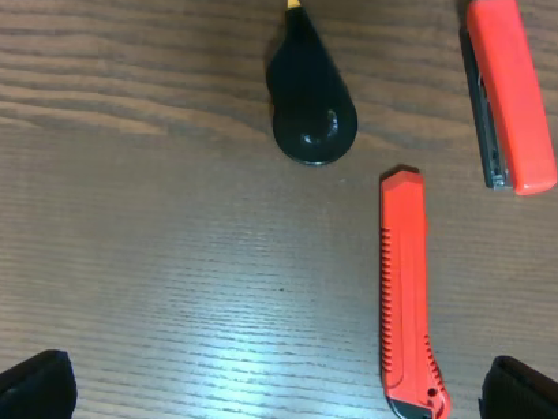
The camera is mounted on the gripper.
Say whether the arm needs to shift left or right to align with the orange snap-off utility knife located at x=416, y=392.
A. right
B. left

A

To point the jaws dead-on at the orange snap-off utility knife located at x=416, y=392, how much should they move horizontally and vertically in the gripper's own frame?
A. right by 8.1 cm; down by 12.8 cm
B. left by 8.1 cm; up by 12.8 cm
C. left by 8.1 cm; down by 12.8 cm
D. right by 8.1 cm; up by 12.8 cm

A

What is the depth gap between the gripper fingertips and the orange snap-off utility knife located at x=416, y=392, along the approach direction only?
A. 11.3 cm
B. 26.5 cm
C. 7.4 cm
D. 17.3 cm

A

